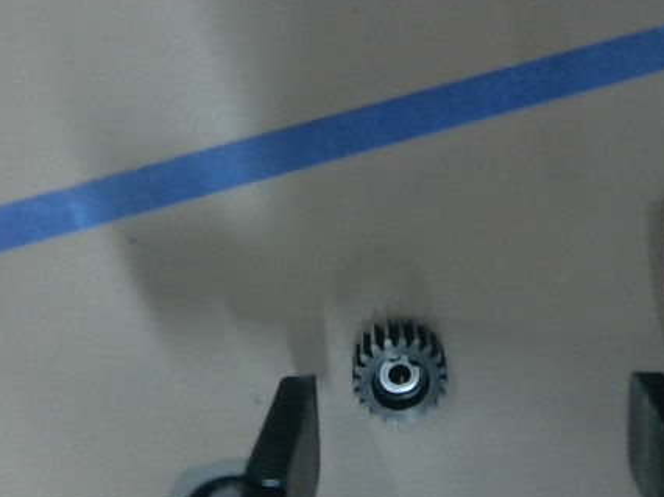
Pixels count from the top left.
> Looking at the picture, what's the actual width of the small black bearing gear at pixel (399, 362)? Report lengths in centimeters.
I'd put it at 2.1cm.
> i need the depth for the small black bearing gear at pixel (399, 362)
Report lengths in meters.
I'd estimate 0.165m.
